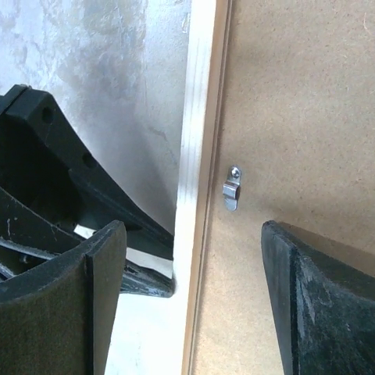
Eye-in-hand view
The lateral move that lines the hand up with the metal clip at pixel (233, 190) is 0.02 metres right.
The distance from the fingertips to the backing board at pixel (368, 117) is 0.08 metres.
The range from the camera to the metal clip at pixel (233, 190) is 0.16 metres.
